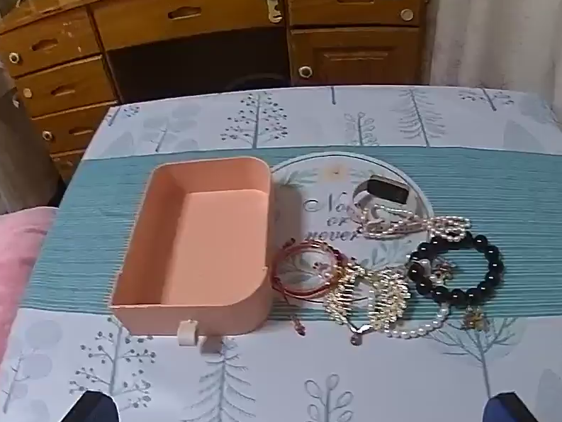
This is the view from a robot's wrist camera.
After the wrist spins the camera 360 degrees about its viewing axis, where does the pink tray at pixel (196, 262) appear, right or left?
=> Left
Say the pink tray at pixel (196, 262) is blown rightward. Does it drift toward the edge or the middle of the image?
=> The middle
